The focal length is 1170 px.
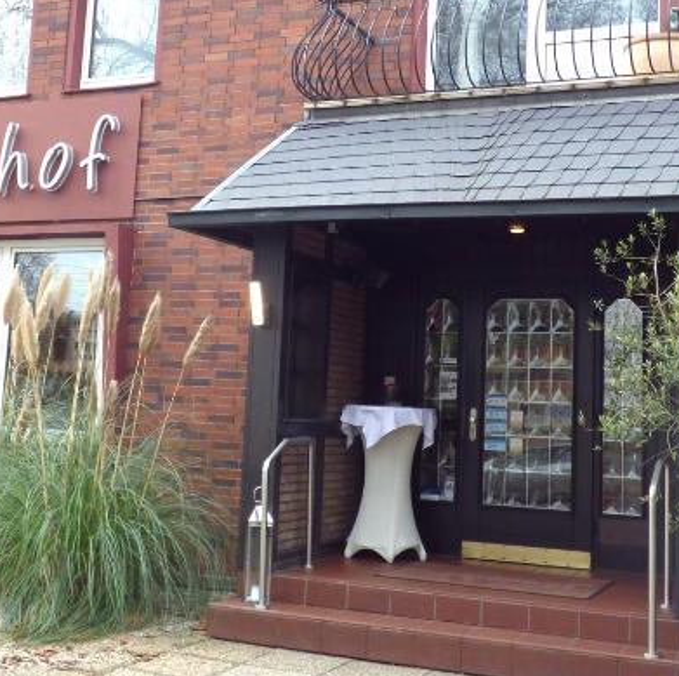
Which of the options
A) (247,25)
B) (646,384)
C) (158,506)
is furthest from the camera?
(247,25)

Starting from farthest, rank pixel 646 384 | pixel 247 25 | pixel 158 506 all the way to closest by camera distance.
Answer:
pixel 247 25
pixel 158 506
pixel 646 384

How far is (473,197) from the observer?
6251 millimetres

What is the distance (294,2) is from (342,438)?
10.3 feet

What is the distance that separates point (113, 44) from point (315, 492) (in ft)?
13.1

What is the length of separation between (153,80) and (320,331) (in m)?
2.55

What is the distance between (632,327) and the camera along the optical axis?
5778 millimetres

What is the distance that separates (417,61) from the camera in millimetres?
7872

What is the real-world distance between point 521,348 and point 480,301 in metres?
0.43

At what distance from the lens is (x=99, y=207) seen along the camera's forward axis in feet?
28.6

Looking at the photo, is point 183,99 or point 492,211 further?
point 183,99

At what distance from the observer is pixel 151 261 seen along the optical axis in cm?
856

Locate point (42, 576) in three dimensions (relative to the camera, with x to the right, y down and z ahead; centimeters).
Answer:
(-164, 131, 654)

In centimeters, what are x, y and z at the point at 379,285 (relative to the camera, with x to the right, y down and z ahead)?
(28, -38, 837)

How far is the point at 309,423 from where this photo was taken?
7322 mm

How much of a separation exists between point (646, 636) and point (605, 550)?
5.61 feet

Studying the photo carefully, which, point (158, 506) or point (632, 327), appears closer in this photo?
point (632, 327)

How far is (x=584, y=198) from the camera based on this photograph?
5.94 meters

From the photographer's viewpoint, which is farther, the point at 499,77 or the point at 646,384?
the point at 499,77

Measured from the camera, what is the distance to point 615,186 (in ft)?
19.6

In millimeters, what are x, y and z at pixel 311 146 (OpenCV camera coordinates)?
(-177, -1220, 7400)

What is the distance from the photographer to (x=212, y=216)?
6.80 meters

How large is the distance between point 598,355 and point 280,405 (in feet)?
7.43
